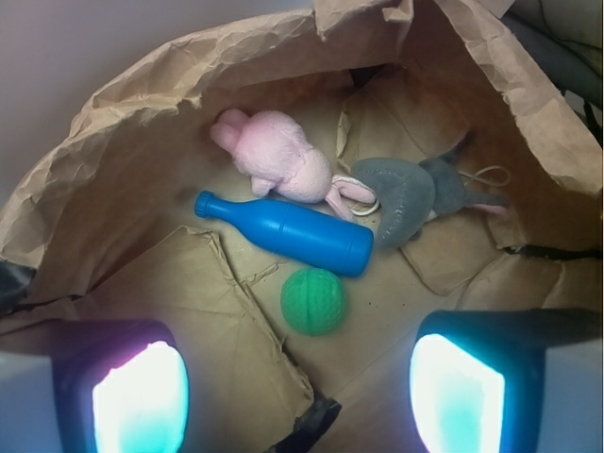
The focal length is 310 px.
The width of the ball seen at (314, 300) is 3.7 cm.
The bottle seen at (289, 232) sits 18.3 cm from the camera.
